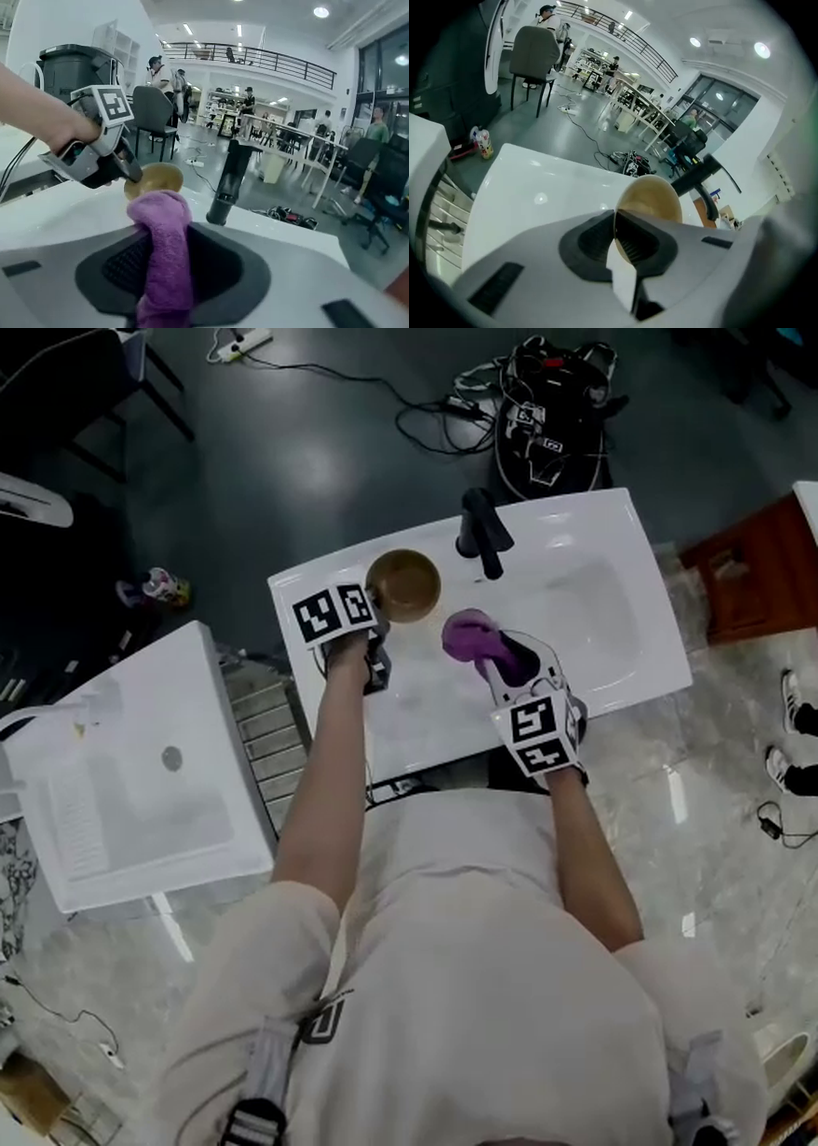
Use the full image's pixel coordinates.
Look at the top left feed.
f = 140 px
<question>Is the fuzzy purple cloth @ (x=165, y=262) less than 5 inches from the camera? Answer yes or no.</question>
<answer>Yes.</answer>
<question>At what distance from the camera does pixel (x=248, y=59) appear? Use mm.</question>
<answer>4557 millimeters.</answer>
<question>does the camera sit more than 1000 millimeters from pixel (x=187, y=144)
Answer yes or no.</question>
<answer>Yes.</answer>
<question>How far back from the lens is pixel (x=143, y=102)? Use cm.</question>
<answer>107 centimeters.</answer>
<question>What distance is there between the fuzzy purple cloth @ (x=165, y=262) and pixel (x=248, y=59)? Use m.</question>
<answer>6.27 meters.</answer>
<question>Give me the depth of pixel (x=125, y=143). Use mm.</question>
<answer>210 millimeters.</answer>
